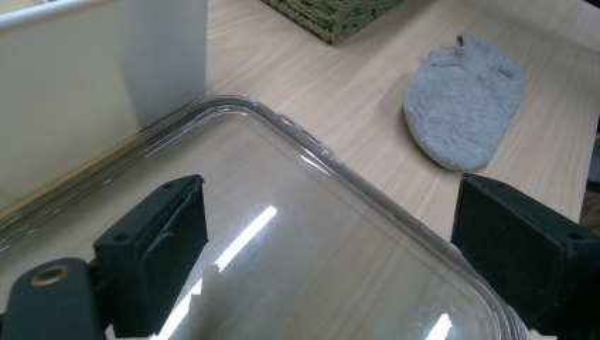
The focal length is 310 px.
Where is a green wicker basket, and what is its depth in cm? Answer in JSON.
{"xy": [336, 17], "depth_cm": 21.8}
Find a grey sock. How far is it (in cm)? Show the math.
Position in the image: (466, 92)
Edge pixels: (415, 76), (507, 126)
Apparent size = √((507 − 415)² + (126 − 76)²) = 105 px
Real size ≈ 7.7 cm
Depth = focal length × real size / apparent size = 310 × 7.7 / 105 = 22.7 cm
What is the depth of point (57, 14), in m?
0.091
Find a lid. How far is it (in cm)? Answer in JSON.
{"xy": [321, 267], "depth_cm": 14.1}
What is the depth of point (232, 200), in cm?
15.1
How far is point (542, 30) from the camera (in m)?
0.328
